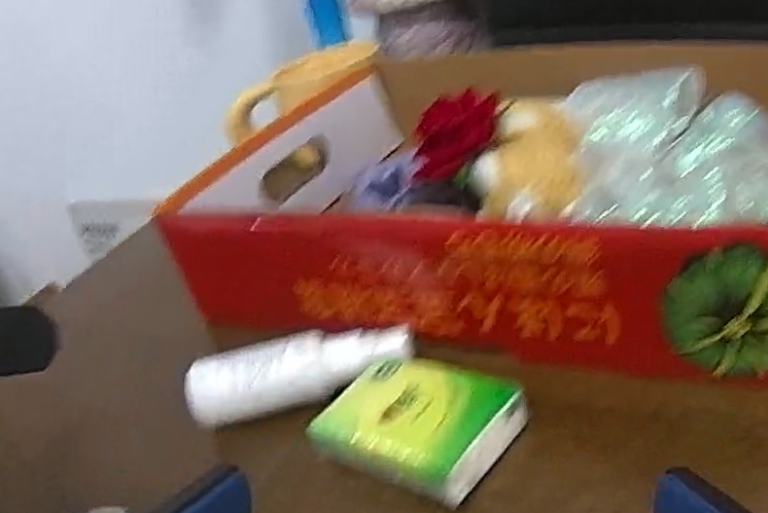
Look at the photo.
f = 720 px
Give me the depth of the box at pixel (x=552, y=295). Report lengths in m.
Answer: 0.270 meters
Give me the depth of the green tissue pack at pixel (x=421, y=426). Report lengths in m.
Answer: 0.252 meters
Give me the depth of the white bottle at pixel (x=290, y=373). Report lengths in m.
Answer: 0.293 meters
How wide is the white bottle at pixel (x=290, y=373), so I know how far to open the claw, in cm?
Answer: 3.0 centimeters
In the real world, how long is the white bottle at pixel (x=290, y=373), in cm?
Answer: 10.1 centimeters
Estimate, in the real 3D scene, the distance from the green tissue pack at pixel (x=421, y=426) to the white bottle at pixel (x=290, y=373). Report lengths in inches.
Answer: 2.8 inches
